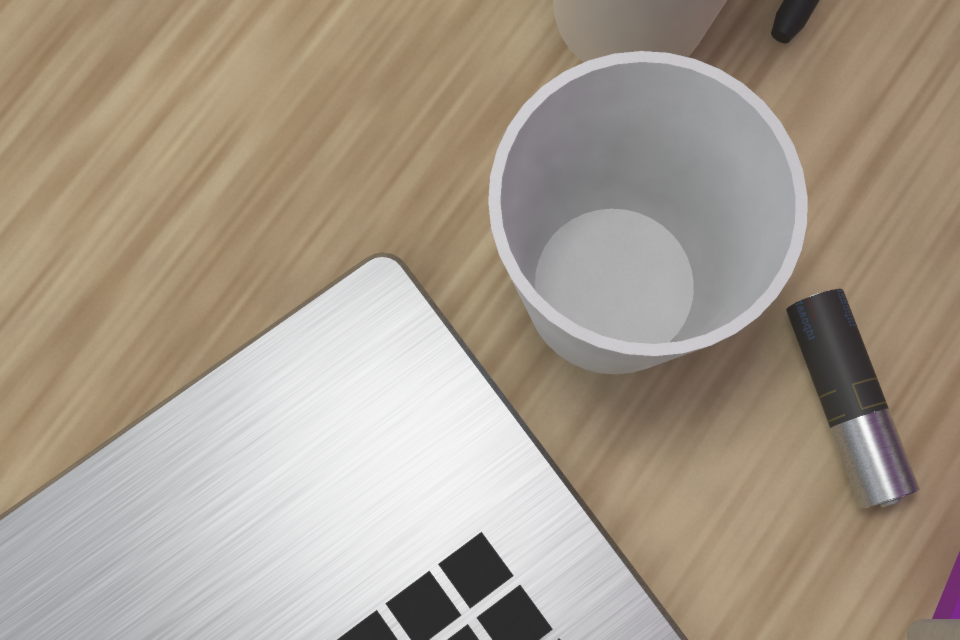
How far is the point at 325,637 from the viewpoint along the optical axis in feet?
1.249

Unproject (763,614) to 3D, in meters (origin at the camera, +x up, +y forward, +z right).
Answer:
(-0.089, 0.393, 0.085)

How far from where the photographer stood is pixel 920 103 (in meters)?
0.430

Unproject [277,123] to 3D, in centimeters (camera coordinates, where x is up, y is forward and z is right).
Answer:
(6.4, 42.9, -6.6)

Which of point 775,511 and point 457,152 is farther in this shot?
point 457,152

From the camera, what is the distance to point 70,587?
0.384 meters

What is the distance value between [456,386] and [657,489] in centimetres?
7.0

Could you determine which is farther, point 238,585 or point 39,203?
point 39,203

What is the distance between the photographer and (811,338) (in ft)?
1.302

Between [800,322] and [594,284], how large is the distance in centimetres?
6.4

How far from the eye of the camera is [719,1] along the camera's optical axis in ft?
1.252

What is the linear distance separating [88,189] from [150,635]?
144 mm

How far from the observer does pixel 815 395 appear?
1.339ft

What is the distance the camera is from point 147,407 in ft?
1.338

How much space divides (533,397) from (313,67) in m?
0.132

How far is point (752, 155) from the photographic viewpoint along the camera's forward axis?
347 millimetres
